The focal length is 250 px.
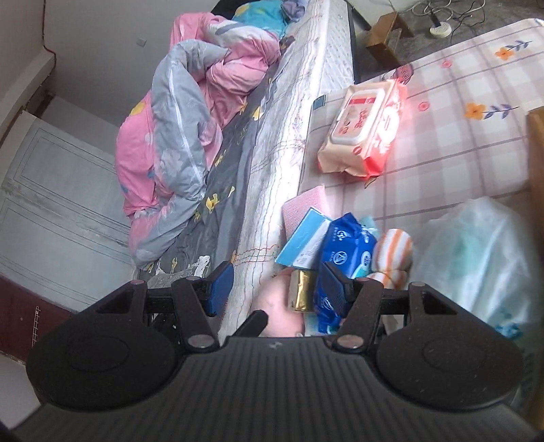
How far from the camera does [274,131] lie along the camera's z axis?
0.602 meters

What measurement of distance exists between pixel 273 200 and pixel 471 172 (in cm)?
33.9

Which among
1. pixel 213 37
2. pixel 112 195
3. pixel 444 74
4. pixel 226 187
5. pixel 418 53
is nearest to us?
pixel 444 74

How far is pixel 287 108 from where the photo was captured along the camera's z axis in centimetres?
59.6

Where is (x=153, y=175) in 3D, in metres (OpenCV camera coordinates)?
(-0.576, -0.151, 1.100)

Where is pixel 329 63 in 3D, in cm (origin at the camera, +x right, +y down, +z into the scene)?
(17.8, -47.5, 73.0)

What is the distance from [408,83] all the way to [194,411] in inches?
20.05

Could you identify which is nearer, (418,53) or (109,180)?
(418,53)

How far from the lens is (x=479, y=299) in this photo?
12.7 centimetres

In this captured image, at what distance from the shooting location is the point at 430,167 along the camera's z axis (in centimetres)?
30.3

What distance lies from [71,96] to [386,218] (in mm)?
3897

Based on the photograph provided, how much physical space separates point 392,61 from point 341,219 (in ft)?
3.771

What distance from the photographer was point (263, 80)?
906mm

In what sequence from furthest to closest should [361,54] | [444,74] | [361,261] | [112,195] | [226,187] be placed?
[112,195]
[361,54]
[226,187]
[444,74]
[361,261]

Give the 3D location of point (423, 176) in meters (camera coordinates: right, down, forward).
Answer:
(0.205, -0.043, 0.309)

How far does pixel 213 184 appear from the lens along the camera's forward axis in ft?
2.817

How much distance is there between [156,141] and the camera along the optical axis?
854 mm

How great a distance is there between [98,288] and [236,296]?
7.948ft

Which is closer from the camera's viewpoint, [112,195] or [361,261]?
[361,261]

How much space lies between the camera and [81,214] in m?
2.039

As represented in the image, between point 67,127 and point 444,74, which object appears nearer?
point 444,74

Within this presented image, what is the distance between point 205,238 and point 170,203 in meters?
0.366

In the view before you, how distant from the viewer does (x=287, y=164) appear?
1.666 ft
